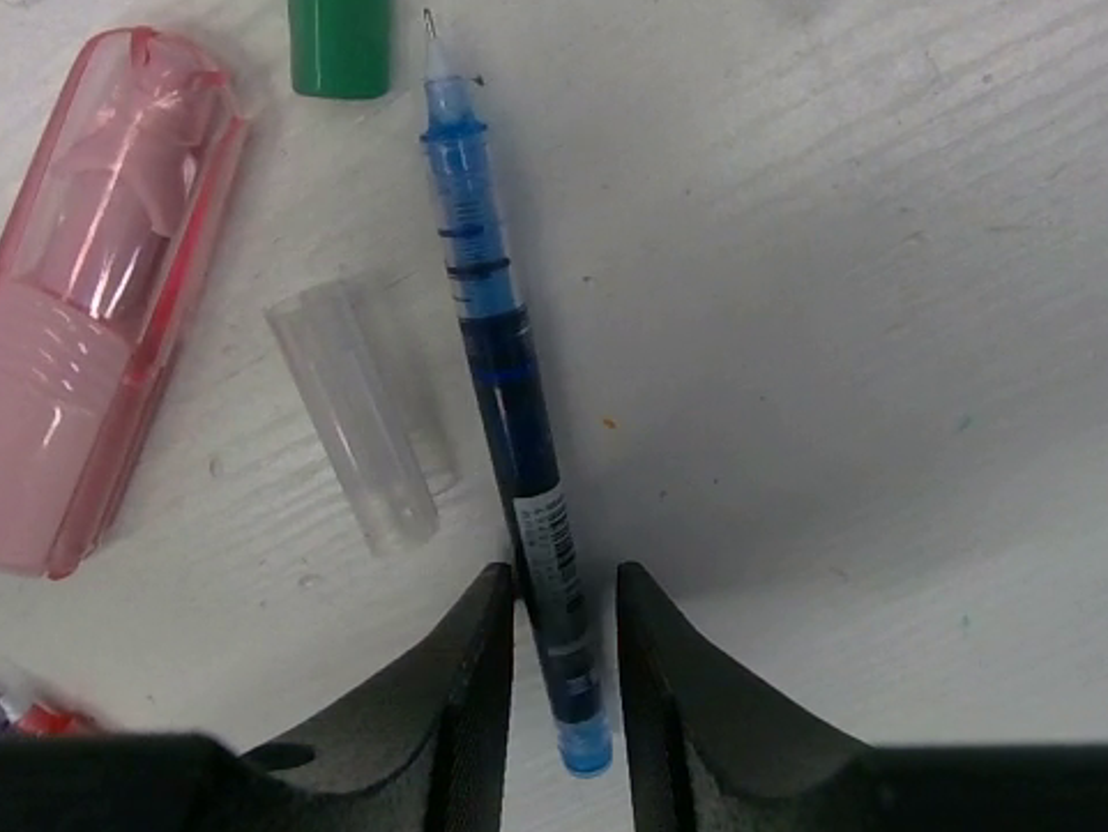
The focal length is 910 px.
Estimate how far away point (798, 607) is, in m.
0.15
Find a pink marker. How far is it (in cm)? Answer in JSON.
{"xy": [93, 280], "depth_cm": 11.8}
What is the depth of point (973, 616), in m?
0.15
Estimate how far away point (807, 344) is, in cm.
13.1
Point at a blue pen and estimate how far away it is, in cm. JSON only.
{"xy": [494, 314], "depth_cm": 12.2}
